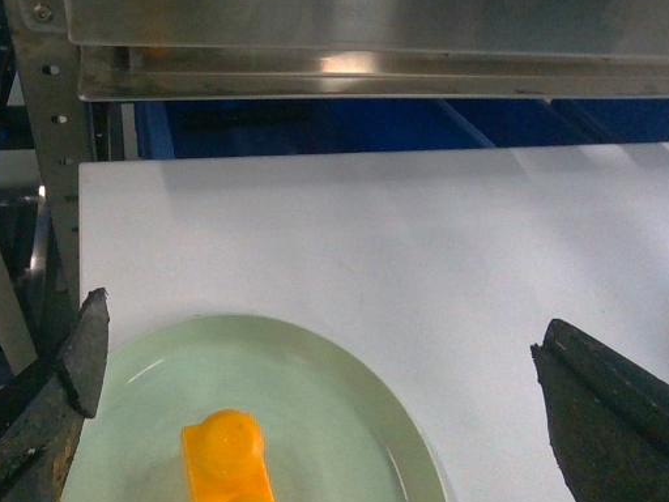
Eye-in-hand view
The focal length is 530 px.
Question: Need the vertical delta between the gripper's pointing axis and the yellow block in gripper coordinates. [centimetres] Answer in JSON. Use signs: + is up.
Answer: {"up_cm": -10.7}

Question: fingertip offset to the green plate in gripper frame, in centimetres? Answer in JSON. Use signs: + is right and up and forward.
Answer: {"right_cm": 3.6, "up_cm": -14.8, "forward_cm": 10.1}

Question: Looking at the image, does the yellow block sit to the right of the end effector? Answer in JSON.
Answer: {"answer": false}

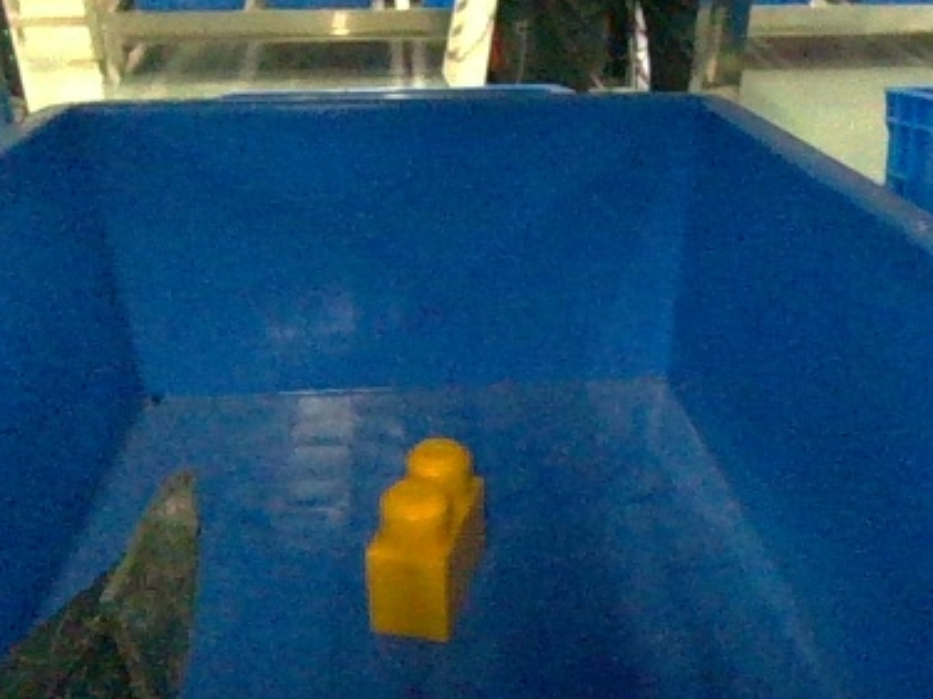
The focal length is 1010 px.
Question: Looking at the image, does the yellow block sit to the right of the end effector? Answer in JSON.
Answer: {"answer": false}

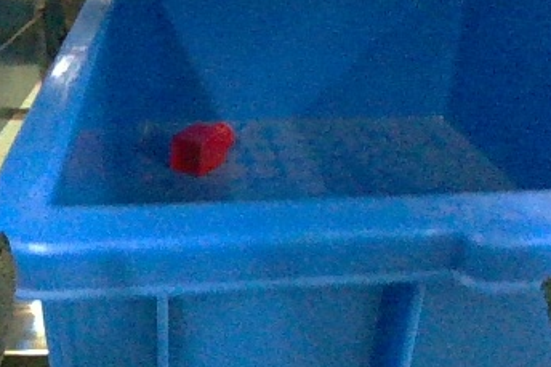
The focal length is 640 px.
Question: Looking at the image, does the red block sit to the right of the end effector? Answer in JSON.
Answer: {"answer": false}

